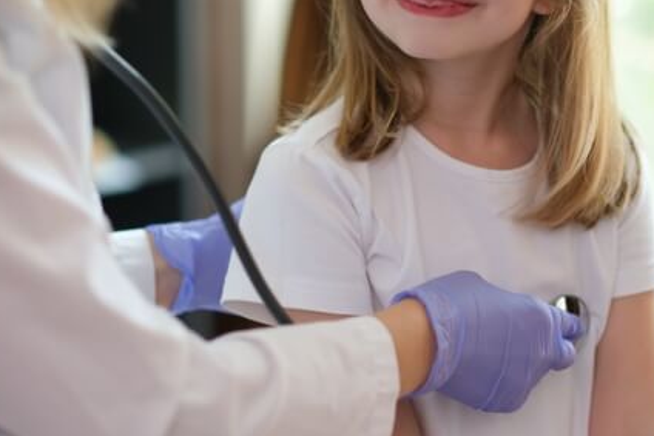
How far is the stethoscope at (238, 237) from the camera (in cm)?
108.0
